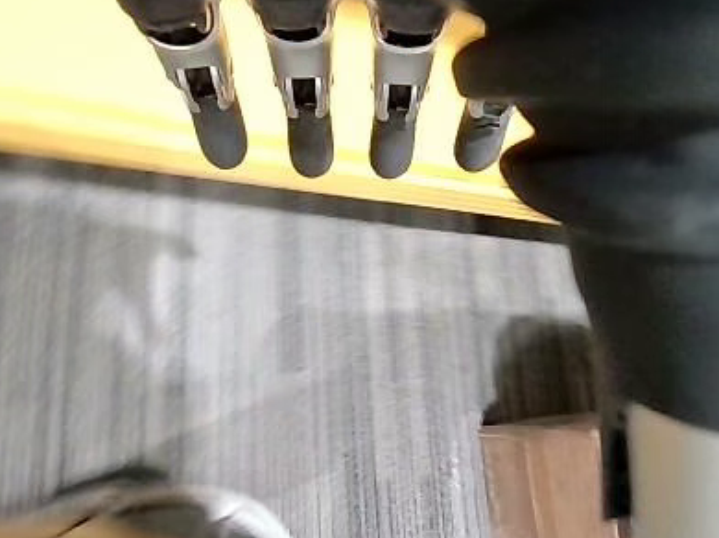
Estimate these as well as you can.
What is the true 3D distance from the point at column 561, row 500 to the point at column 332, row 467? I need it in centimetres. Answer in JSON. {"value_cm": 23.9}
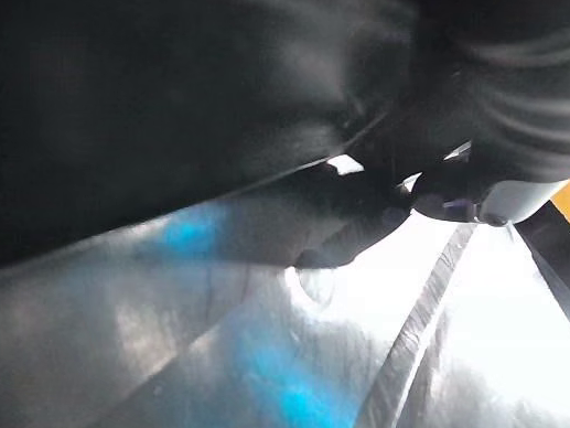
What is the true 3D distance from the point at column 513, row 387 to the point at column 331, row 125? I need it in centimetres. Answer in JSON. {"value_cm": 11.3}
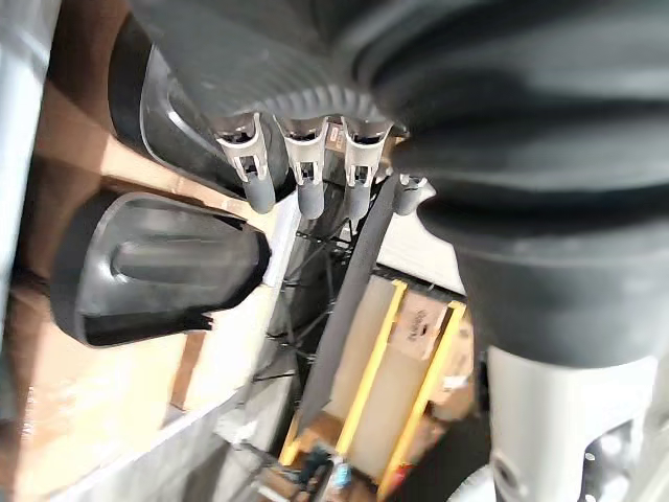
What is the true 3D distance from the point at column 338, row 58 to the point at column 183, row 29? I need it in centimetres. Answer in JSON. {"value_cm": 3.1}
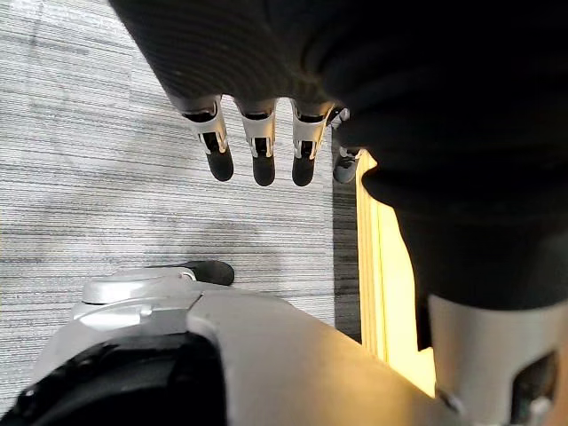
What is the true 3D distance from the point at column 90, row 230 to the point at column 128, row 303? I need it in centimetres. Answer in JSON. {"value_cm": 47.8}
